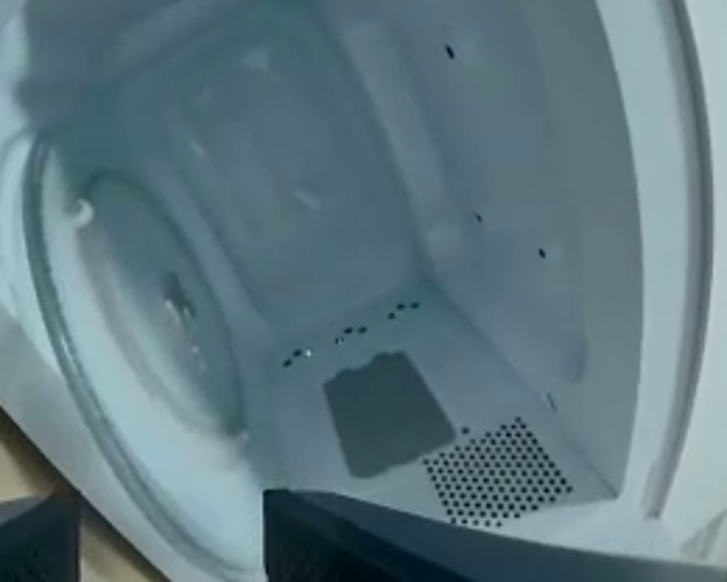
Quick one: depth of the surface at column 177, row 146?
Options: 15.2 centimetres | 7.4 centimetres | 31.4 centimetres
31.4 centimetres
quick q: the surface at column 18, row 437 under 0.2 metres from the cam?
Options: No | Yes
Yes
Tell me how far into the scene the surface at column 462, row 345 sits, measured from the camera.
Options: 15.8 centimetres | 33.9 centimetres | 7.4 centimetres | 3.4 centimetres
33.9 centimetres
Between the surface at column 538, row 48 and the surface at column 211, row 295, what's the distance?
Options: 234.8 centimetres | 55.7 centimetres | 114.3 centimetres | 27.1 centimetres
27.1 centimetres
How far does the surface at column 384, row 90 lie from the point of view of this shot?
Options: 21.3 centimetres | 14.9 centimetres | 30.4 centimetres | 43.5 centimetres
30.4 centimetres
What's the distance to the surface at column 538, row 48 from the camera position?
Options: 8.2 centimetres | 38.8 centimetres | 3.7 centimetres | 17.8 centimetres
17.8 centimetres
